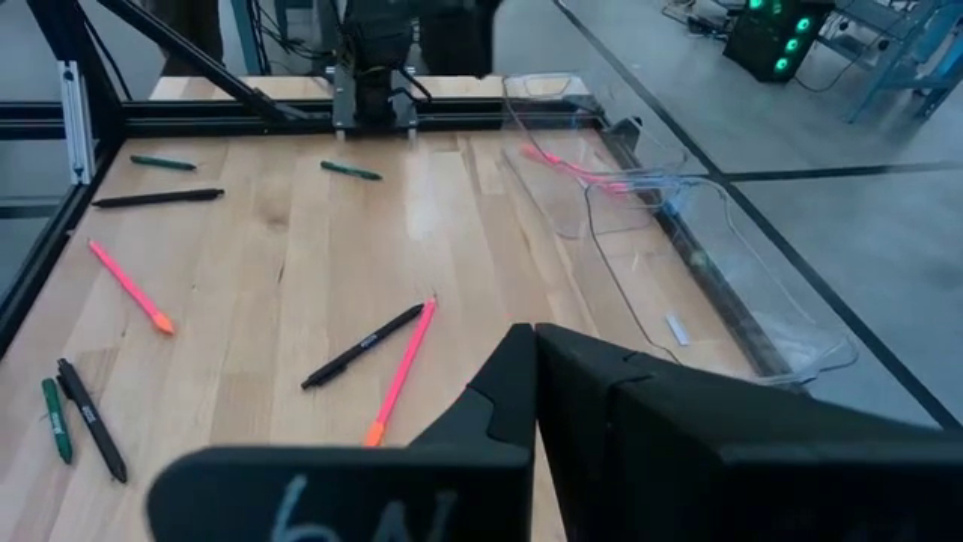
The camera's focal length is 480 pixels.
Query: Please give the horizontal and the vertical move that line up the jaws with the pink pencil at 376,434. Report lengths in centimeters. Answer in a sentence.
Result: Move 10.3 centimeters to the left and 22.6 centimeters down.
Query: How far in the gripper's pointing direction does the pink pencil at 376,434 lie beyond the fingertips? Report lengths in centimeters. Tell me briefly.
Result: About 24.3 centimeters, forward only.
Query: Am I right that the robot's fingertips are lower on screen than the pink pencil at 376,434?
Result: No.
